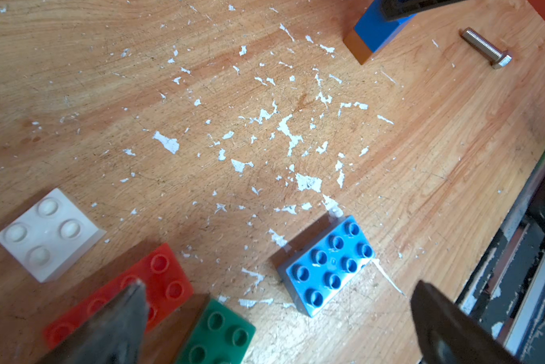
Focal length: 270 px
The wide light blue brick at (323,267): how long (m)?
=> 0.065
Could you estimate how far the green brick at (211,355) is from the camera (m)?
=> 0.146
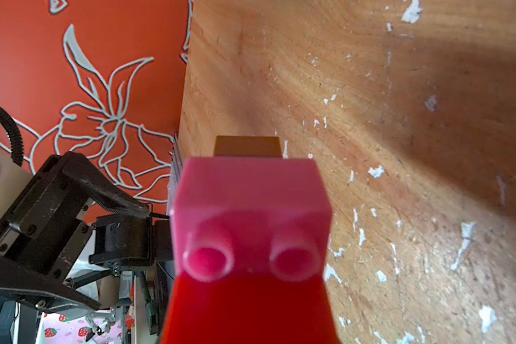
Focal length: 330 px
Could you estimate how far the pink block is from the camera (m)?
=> 0.068
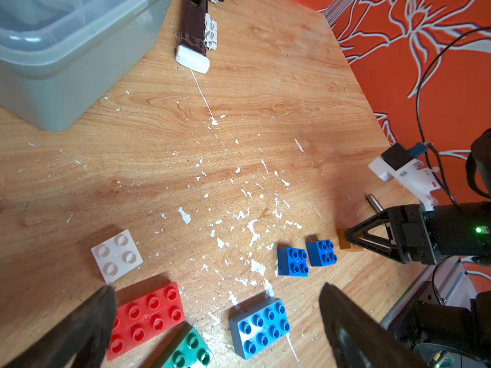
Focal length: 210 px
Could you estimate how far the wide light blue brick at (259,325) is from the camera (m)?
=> 0.215
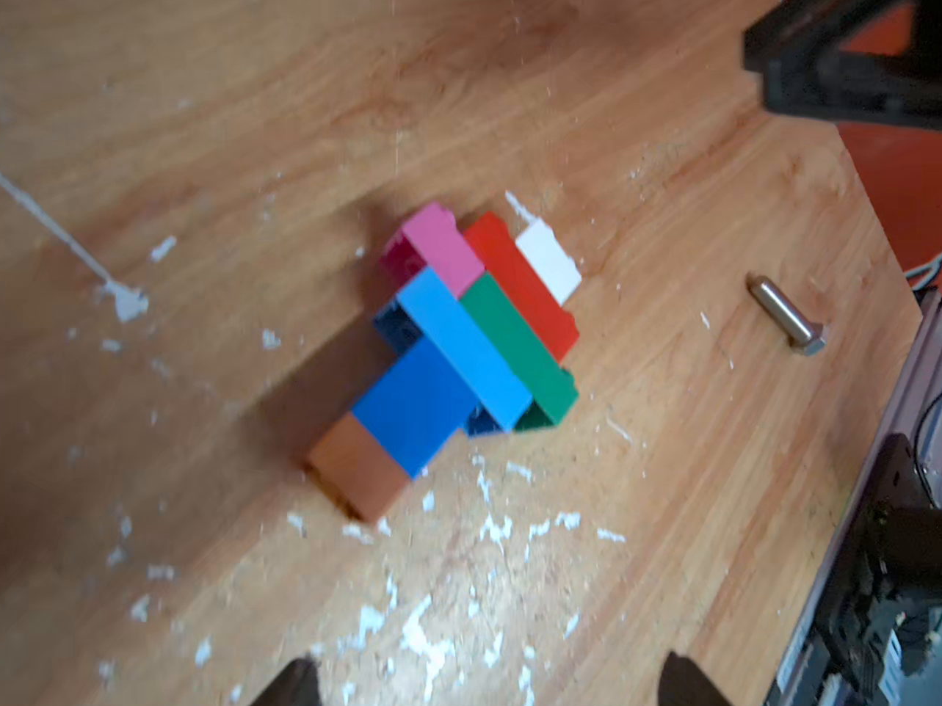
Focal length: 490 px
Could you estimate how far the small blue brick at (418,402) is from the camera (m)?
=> 0.177
